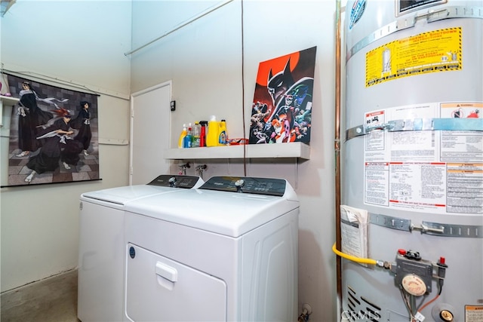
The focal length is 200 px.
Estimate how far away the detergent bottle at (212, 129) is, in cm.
176.2
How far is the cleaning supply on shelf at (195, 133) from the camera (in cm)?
197.6
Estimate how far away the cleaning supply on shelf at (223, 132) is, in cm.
175.9
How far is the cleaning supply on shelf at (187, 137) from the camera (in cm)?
195.2
